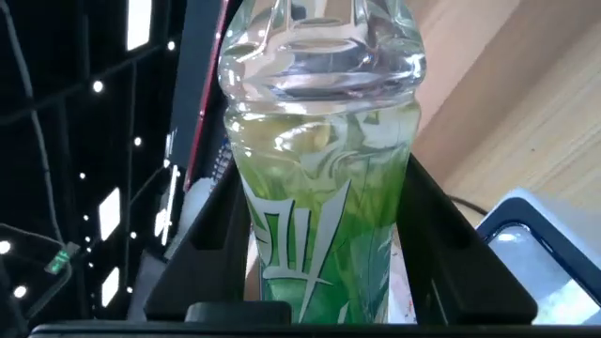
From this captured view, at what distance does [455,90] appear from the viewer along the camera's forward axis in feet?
1.579

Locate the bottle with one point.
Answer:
(319, 169)

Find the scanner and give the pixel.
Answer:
[539,253]
